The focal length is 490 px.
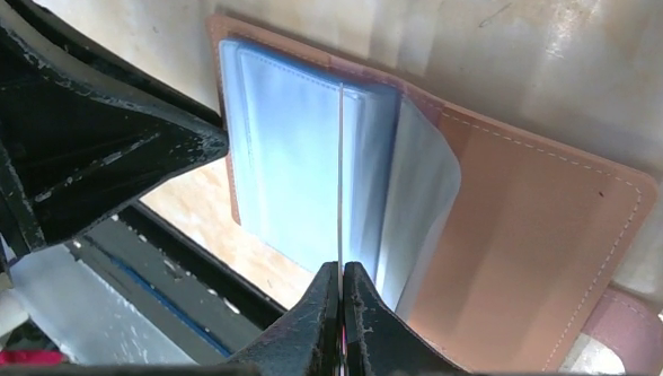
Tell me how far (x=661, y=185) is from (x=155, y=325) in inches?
16.35

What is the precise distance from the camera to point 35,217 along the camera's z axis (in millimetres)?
162

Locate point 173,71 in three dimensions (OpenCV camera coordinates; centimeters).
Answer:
(-7.2, -5.3, 22.9)

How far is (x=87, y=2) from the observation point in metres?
0.247

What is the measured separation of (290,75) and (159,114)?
5.1 centimetres

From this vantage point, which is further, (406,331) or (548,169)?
(548,169)

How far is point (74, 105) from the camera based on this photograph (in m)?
0.156

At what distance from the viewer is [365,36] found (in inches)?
5.94

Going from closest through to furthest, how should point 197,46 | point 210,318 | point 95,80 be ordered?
point 95,80 → point 197,46 → point 210,318

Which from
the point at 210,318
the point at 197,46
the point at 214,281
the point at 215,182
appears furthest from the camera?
the point at 210,318

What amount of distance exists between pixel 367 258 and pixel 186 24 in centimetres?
12.0

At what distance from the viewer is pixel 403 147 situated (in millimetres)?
156

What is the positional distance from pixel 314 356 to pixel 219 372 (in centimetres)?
4.8

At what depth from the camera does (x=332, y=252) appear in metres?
0.194

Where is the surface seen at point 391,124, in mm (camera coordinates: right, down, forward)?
(19, -20, 154)

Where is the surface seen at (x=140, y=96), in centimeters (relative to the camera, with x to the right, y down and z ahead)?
(-6.5, -3.1, 16.9)

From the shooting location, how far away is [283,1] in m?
0.165

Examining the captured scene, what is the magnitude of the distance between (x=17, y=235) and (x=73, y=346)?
72.7 centimetres

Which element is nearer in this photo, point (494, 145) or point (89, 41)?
point (494, 145)

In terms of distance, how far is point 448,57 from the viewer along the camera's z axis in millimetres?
137

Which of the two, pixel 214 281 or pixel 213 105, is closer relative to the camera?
pixel 213 105

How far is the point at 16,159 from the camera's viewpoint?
0.152 meters

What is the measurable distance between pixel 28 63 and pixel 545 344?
0.585 ft
